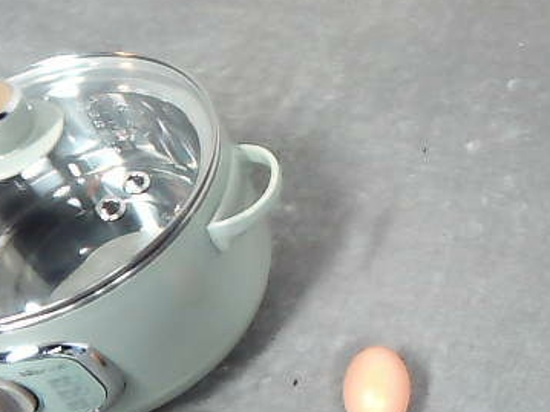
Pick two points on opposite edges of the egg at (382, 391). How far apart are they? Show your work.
Real span ≈ 4.4 cm
Edge pixels: (342, 391), (412, 391)
Span in the image = 412 − 342 = 70 px
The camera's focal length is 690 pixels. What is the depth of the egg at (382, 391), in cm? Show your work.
Depth = focal length × real span ÷ span in the image = 690 × 4.4 ÷ 70 = 43.4 cm
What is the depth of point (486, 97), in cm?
60.5
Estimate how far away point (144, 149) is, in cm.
50.3
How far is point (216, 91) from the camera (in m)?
0.676
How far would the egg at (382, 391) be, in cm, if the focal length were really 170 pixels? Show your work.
Depth = focal length × real span ÷ span in the image = 170 × 4.4 ÷ 70 = 10.7 cm
